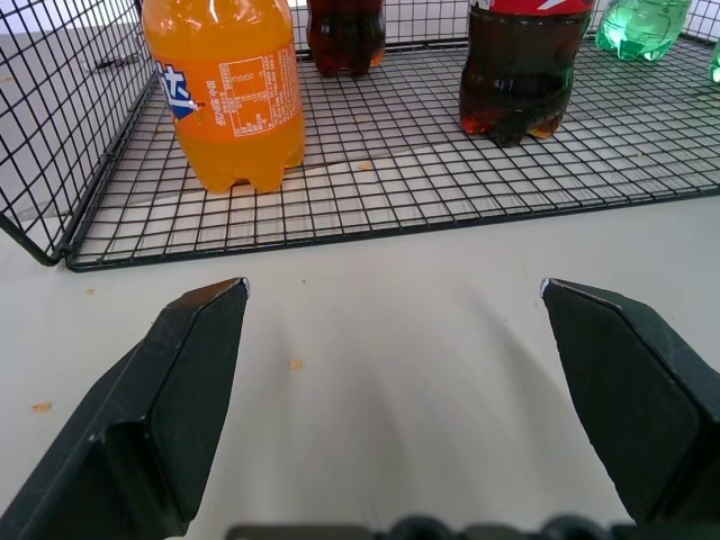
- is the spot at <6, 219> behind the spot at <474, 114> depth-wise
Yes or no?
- no
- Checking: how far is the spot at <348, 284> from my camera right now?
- 18.7 cm
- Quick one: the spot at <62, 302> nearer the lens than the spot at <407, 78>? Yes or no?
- yes
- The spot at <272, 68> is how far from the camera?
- 20.1 cm
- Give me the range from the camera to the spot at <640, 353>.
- 7.0 cm
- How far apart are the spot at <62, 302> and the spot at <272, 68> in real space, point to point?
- 13.6 cm
